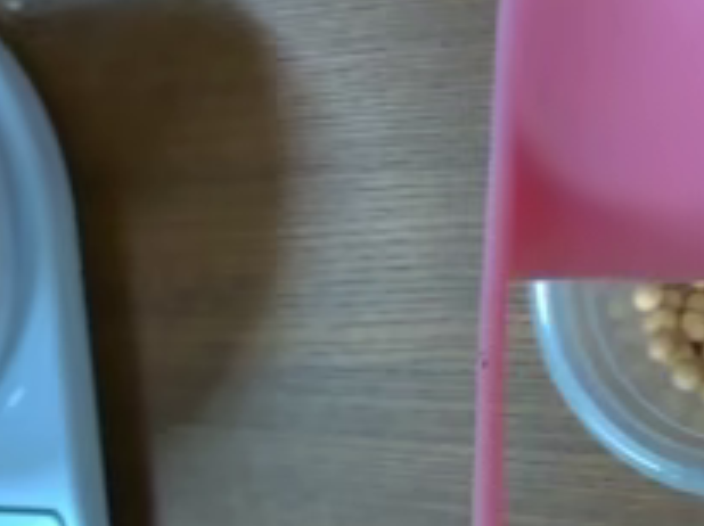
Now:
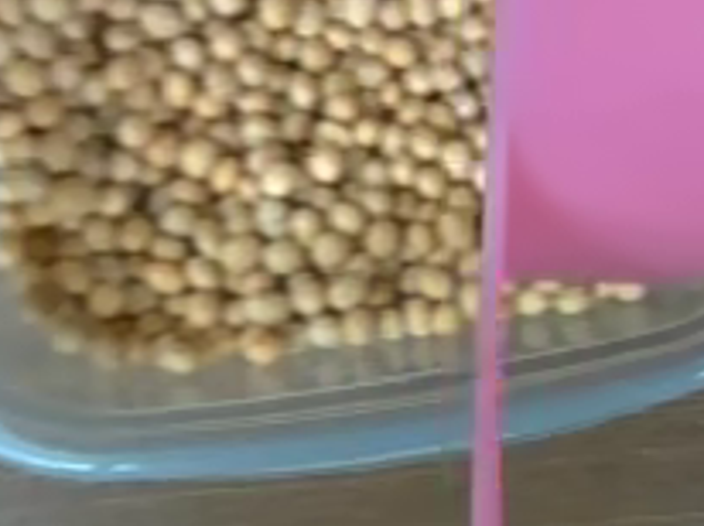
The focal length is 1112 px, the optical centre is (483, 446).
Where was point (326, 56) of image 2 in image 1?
out of view
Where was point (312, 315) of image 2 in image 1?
out of view
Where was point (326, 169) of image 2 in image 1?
out of view
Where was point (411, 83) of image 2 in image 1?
out of view
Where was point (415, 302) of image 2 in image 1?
out of view
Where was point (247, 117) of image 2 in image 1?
out of view
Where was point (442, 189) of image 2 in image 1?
out of view
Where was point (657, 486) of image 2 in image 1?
out of view
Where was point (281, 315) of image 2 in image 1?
out of view
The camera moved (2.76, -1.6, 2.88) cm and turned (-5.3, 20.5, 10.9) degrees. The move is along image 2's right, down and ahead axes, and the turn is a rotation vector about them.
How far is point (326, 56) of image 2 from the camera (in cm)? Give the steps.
Same point in image 1: out of view, so can't triangulate
Depth by eye ≈ 20.1 cm
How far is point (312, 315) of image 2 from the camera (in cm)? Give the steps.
Same point in image 1: out of view, so can't triangulate
Depth by eye ≈ 19.8 cm
